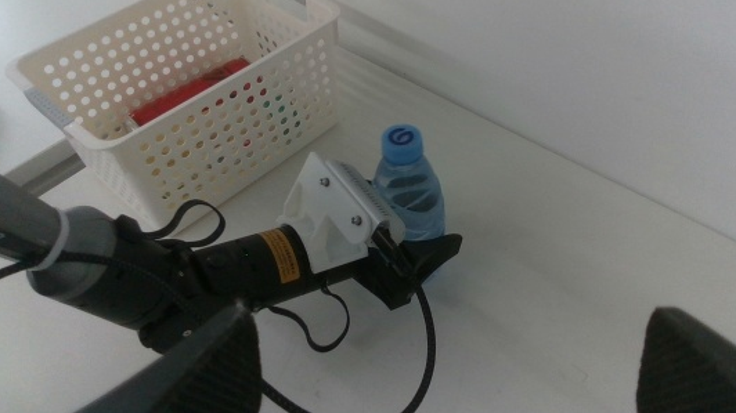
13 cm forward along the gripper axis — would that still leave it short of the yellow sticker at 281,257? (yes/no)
Yes

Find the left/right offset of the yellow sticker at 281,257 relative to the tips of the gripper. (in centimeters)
10.3 cm left.

